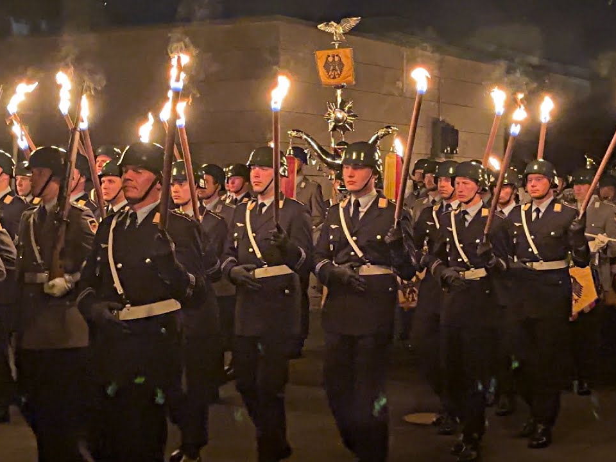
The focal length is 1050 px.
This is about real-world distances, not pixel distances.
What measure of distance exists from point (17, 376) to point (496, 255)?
361cm

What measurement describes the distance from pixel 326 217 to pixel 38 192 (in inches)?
78.0

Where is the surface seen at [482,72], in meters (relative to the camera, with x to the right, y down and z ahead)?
(3.82, -3.47, 22.92)

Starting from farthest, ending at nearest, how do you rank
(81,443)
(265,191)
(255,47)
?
(255,47) → (265,191) → (81,443)

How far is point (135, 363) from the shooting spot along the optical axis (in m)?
5.92

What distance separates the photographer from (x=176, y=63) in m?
6.19

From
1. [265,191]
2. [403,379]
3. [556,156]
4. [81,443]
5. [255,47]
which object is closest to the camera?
[81,443]

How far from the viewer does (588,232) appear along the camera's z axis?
11.4 meters

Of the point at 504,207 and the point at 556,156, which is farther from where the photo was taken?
the point at 556,156

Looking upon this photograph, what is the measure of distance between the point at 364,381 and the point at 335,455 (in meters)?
1.09

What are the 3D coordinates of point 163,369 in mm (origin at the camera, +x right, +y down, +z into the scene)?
(-818, 782, 5990)

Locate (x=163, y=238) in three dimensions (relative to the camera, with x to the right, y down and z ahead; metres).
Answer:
(-0.81, 0.04, 5.90)

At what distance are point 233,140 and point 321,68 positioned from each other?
82.8 inches

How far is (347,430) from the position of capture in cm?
708

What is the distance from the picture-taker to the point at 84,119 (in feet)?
22.9

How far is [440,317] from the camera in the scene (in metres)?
8.07

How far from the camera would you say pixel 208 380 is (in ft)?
26.4

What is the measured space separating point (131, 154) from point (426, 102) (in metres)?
16.0

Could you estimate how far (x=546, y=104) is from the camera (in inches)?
328

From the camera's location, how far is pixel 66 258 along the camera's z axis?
6768 mm

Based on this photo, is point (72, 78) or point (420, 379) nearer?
point (420, 379)

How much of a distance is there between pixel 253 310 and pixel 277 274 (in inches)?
12.6

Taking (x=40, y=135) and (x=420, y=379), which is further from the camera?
(x=40, y=135)
